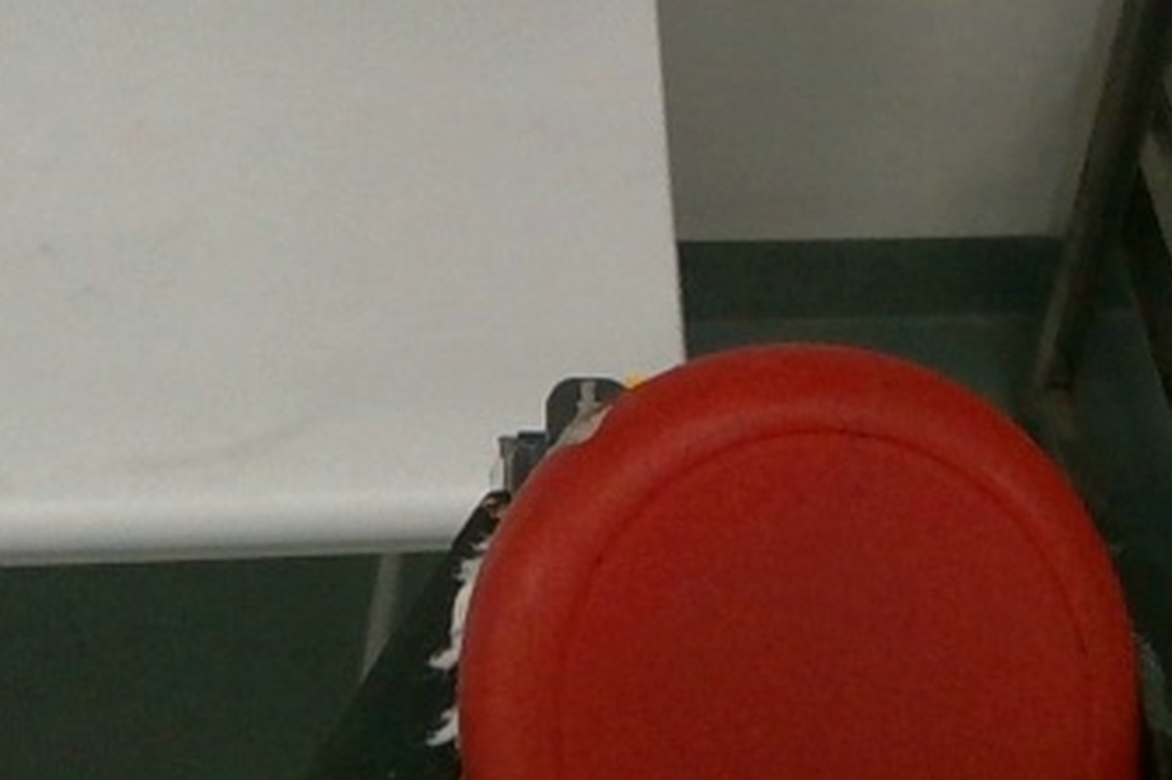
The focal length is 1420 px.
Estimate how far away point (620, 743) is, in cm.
6.5
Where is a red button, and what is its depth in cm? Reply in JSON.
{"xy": [802, 690], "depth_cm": 6.7}
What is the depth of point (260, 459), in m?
0.489
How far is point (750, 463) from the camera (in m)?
0.069
